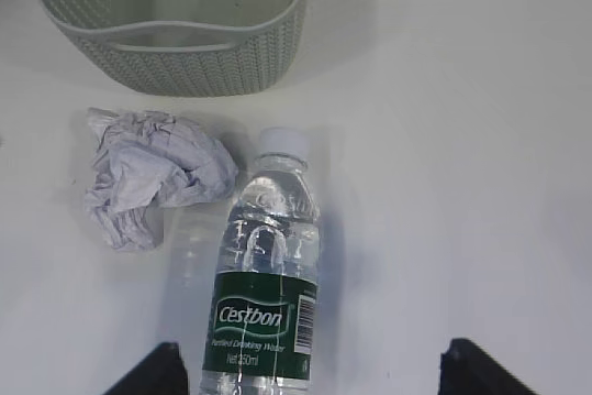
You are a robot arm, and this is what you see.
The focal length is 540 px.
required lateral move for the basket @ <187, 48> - Left.
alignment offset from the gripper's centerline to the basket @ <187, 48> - Left: 6.4cm and up: 4.7cm.
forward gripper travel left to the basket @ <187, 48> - 22.0cm.
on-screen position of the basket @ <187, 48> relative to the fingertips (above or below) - Above.
